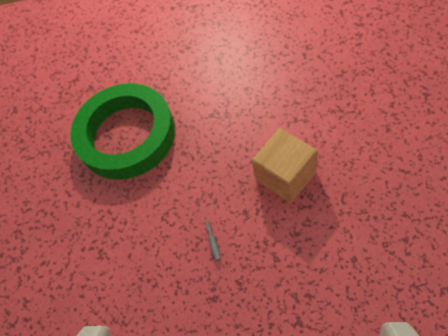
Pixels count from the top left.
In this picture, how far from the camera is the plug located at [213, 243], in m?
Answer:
The depth is 0.449 m.
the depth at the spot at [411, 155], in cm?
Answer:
Looks like 47.0 cm.
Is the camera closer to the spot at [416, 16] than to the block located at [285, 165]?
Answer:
Nope
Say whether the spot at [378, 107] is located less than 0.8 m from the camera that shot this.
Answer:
Yep
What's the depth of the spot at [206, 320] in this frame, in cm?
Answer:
42.4 cm from the camera.
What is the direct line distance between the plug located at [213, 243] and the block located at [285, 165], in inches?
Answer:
Looks like 4.0 in.
